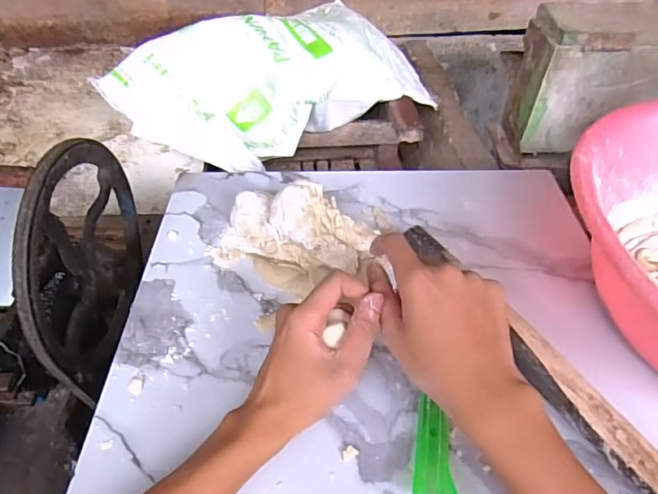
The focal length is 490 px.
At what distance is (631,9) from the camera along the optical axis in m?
0.931

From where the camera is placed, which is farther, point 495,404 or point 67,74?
point 67,74

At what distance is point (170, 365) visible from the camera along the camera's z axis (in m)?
0.437

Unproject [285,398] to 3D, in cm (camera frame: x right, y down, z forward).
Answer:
(-3.1, 10.6, 33.6)

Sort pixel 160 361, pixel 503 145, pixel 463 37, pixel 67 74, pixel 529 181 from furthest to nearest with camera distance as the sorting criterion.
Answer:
1. pixel 463 37
2. pixel 67 74
3. pixel 503 145
4. pixel 529 181
5. pixel 160 361

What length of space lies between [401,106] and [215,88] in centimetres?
39.8

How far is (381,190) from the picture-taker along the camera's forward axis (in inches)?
24.80

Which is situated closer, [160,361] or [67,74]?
[160,361]

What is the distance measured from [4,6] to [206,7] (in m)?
0.571

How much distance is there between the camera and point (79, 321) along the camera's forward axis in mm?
502

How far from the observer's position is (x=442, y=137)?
1183 millimetres

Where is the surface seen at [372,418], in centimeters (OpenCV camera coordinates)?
(3.6, 14.3, 40.4)

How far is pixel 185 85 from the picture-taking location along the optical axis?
1.034m

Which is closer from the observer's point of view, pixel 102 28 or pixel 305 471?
pixel 305 471

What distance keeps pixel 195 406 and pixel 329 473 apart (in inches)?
4.95

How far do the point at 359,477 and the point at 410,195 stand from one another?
0.360 meters

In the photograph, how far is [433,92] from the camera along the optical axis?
1.270 m

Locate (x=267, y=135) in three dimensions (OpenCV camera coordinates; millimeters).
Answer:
(-133, -238, 1050)

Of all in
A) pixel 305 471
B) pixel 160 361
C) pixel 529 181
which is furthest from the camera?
pixel 529 181

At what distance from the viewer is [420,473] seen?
0.360 metres

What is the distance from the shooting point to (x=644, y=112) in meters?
0.535

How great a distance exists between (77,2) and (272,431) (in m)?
1.520

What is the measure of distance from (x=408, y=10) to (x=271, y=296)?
4.478 ft
